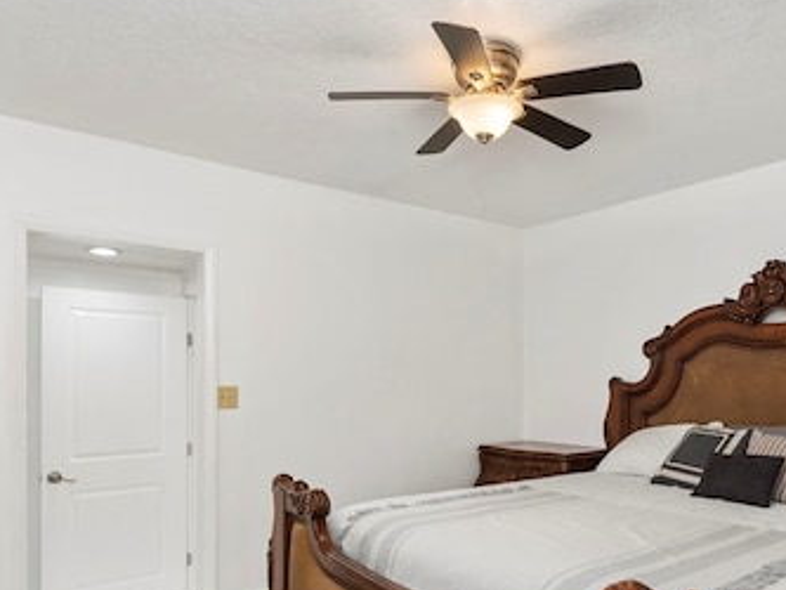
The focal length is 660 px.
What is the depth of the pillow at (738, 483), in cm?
290.5
